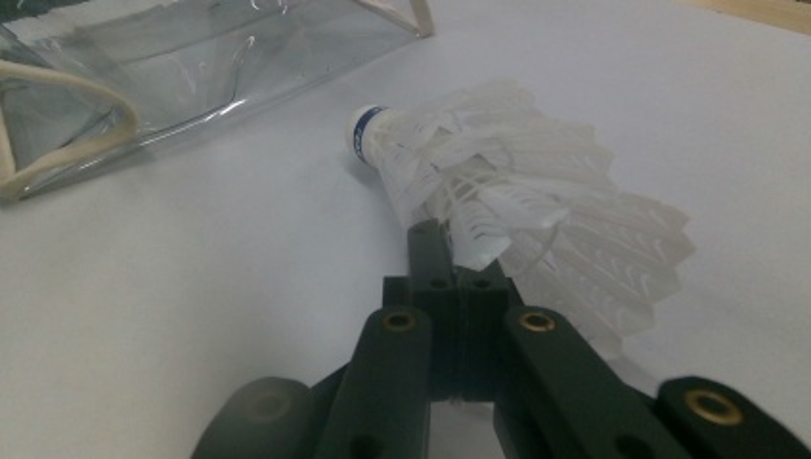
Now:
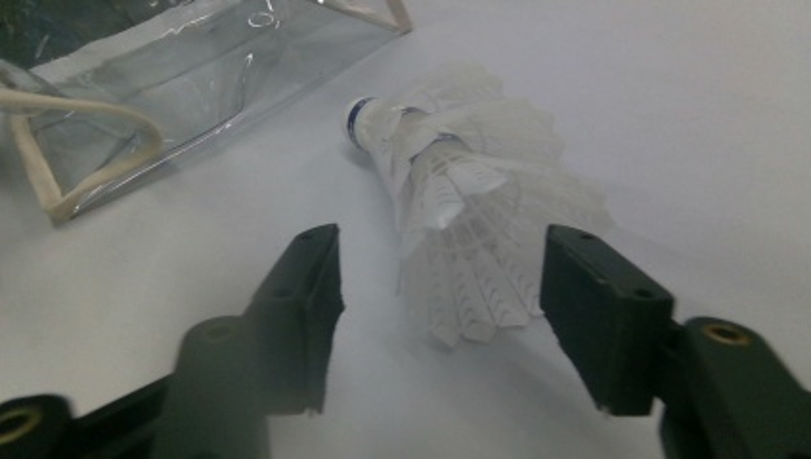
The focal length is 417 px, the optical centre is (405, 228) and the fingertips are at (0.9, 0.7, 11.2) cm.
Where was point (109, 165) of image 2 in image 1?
[74, 144]
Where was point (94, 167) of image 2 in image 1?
[57, 144]
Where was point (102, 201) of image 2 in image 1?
[58, 185]
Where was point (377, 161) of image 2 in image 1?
[386, 181]
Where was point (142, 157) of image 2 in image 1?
[113, 140]
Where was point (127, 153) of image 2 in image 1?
[96, 133]
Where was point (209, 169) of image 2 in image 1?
[187, 162]
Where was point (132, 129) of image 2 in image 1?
[108, 105]
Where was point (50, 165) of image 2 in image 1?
[10, 134]
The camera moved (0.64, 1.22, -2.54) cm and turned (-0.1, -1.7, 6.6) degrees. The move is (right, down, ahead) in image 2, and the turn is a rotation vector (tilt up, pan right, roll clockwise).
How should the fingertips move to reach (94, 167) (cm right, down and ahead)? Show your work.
In image 1: (57, 144)
Lens distortion: small
Corrected for the turn = (57, 144) rotated by (0.1, 1.7, -6.6) degrees = (70, 184)
Parallax in x = 70 − 94 = -24 px
Pixels from centre = 70 − 405 = -335 px
Depth = (focal length × move right − pixels from centre × move ahead) ÷ parallax = (417 × 0.64 − (-335) × (-2.54)) ÷ (-24) = (266.88 − 850.9) ÷ (-24) = -584.02 ÷ (-24) = 24.3 cm
Right of the camera ≈ -18.3 cm
Down from the camera ≈ -3.6 cm
Offset = (right, down, depth) − fingertips = (-18.3, -3.6, 24.3) − (0.9, 0.7, 11.2) = (-19.2, -4.3, 13.1) cm
Between the fingers? no
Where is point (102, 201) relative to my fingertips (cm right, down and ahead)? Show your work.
In image 1: (58, 185)
Lens distortion: small
Corrected for the turn = (58, 185) rotated by (0.1, 1.7, -6.6) degrees = (76, 224)
Parallax in x = 76 − 102 = -26 px
Pixels from centre = 76 − 405 = -329 px
Depth = (focal length × move right − pixels from centre × move ahead) ÷ parallax = (417 × 0.64 − (-329) × (-2.54)) ÷ (-26) = (266.88 − 835.66) ÷ (-26) = -568.78 ÷ (-26) = 21.9 cm
Right of the camera ≈ -16.1 cm
Down from the camera ≈ -1.4 cm
Offset = (right, down, depth) − fingertips = (-16.1, -1.4, 21.9) − (0.9, 0.7, 11.2) = (-17.0, -2.1, 10.7) cm
Between the fingers? no
